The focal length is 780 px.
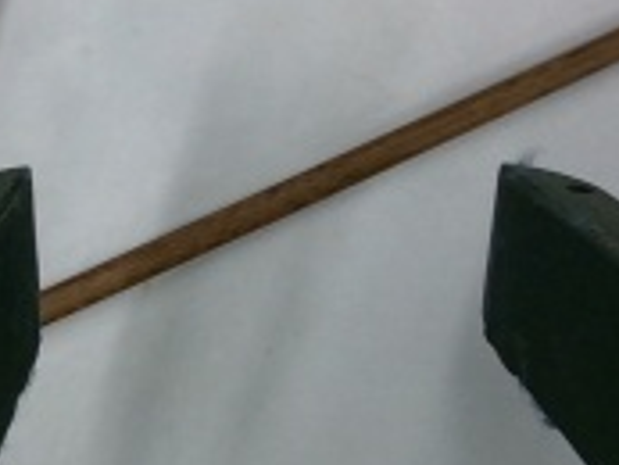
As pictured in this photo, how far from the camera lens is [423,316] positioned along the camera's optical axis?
14.8cm

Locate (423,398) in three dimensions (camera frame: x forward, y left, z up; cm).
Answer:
(15.1, -2.0, -3.0)

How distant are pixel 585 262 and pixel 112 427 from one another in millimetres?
100

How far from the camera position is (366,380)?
15.0 centimetres

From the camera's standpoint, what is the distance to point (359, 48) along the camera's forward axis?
0.140 metres

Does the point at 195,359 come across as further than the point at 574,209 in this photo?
Yes

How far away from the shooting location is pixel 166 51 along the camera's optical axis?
0.458 feet

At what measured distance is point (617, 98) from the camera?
142 millimetres

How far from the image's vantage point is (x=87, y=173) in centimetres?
14.3

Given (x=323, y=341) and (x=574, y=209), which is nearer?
(x=574, y=209)

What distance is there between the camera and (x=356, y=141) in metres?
0.143

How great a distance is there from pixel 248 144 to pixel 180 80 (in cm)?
1.7

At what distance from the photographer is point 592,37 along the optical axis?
14.0 cm

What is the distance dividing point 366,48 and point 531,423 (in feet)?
0.245

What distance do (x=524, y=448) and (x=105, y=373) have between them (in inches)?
3.11

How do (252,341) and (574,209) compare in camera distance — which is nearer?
(574,209)

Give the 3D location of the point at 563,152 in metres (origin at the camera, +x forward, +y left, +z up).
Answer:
(0.144, -0.044, 0.015)

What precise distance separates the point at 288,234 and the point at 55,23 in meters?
0.059

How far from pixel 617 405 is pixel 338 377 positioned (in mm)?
72

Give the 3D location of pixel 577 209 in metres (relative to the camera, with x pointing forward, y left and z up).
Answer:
(0.090, -0.029, 0.003)

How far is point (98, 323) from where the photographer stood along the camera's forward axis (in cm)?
14.8
